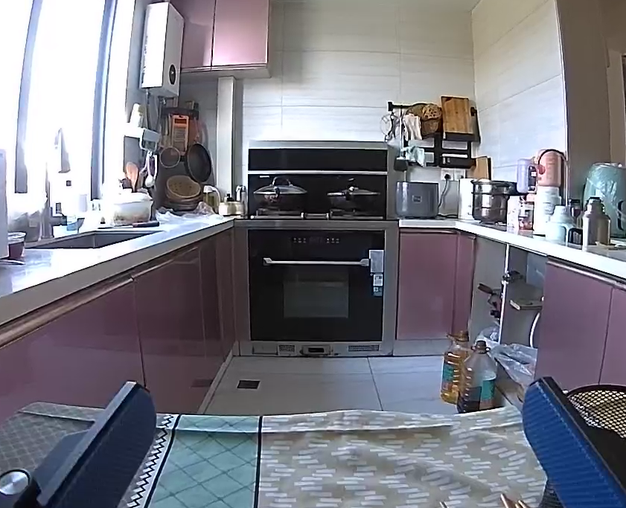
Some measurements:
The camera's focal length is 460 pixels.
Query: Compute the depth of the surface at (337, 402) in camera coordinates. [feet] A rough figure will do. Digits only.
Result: 7
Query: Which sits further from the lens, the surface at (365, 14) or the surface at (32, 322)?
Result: surface at (365, 14)
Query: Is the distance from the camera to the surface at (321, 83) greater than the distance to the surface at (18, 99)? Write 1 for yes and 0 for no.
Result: 1
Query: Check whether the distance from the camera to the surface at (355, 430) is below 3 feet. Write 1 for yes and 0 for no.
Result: 1
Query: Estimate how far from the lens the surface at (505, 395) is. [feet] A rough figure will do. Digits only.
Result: 6
